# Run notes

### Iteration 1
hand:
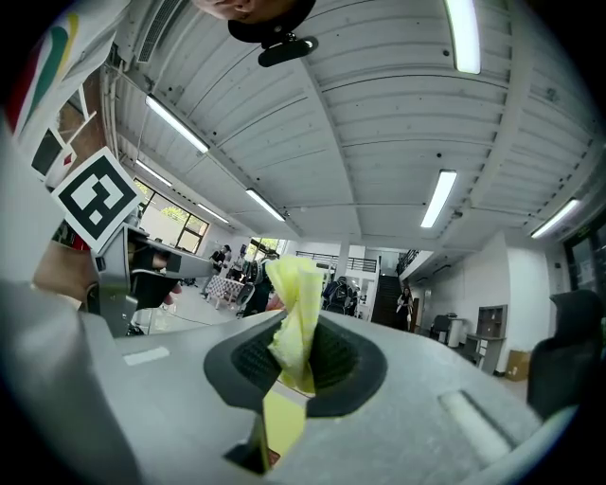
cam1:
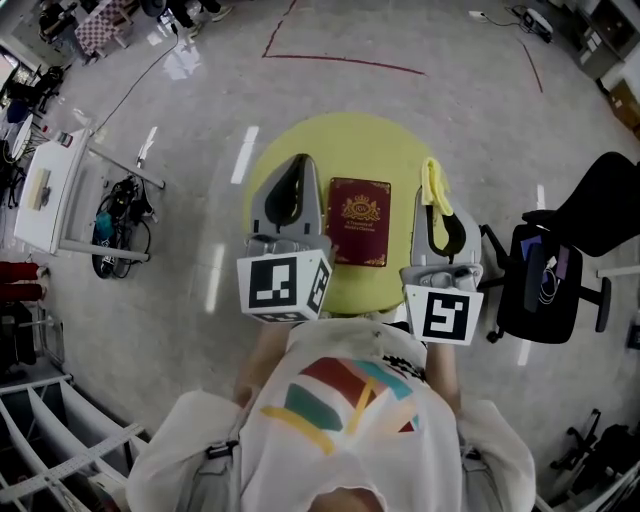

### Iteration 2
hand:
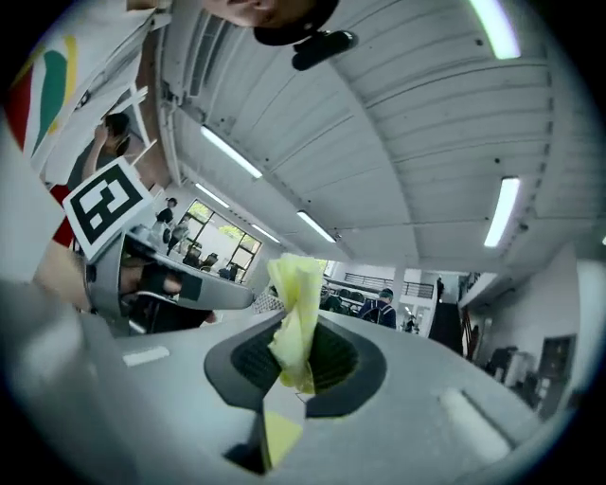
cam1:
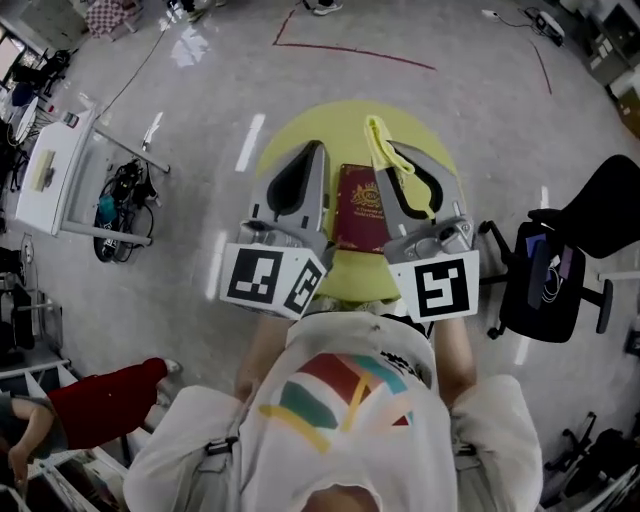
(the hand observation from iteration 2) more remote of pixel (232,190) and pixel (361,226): pixel (232,190)
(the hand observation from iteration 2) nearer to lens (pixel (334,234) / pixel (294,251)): pixel (334,234)
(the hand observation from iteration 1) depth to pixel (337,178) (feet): 7
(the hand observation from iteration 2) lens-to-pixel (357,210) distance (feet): 8
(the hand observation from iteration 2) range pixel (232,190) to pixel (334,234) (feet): 10
